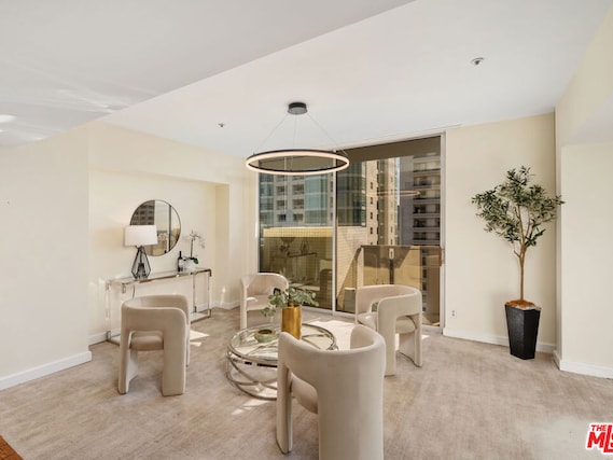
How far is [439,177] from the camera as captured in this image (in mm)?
4701

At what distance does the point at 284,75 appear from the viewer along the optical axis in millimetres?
2835

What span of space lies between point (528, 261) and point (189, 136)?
4.83 meters

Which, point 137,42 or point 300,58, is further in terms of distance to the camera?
point 300,58

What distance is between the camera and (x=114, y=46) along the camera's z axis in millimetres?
1376

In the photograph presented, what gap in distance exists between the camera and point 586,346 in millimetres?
3403

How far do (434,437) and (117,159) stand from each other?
4.48 m

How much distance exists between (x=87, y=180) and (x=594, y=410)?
5.35 metres

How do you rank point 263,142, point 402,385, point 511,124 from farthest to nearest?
1. point 263,142
2. point 511,124
3. point 402,385

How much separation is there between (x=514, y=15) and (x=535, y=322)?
10.3 ft

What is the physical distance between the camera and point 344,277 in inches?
218

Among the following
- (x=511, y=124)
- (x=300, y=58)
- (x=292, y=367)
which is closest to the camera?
(x=292, y=367)

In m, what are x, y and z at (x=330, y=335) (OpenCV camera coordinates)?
(0.24, 1.11, 3.38)

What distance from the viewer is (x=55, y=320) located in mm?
3280

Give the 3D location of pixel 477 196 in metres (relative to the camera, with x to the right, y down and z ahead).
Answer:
(2.15, -0.42, 4.12)

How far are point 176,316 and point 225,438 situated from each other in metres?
1.07

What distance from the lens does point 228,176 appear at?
5848 millimetres

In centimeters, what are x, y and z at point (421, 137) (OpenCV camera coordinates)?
(168, -136, 477)

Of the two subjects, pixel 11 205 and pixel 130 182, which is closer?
pixel 11 205

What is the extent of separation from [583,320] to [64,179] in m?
5.67

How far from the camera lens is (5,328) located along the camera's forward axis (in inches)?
115

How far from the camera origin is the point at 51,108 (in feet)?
6.54

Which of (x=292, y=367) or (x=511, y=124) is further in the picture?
(x=511, y=124)
